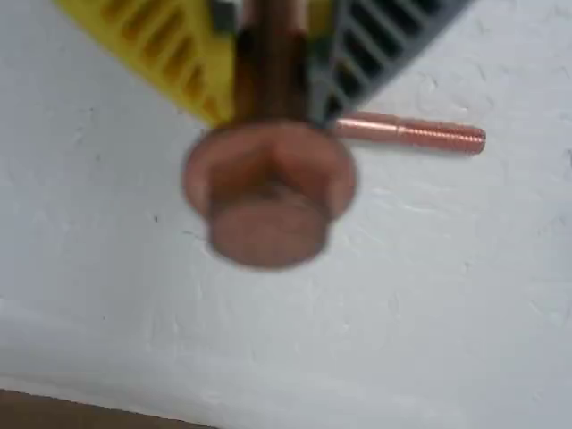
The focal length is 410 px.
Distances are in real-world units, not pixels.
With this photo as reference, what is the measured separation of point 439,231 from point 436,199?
0.015 meters

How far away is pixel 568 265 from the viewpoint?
0.200 meters

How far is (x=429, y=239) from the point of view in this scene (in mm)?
192

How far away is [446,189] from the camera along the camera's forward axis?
0.187m

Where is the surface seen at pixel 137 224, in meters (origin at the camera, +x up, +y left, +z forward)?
(-0.007, 0.061, 0.179)

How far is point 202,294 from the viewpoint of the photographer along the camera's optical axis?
0.189 metres

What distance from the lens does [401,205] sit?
0.613ft

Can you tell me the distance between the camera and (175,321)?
191 millimetres

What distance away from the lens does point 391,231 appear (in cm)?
18.9

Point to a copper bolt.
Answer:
(269, 192)

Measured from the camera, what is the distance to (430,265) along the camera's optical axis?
0.638 feet

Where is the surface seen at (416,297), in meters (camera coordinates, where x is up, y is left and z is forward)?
(-0.042, -0.068, 0.197)
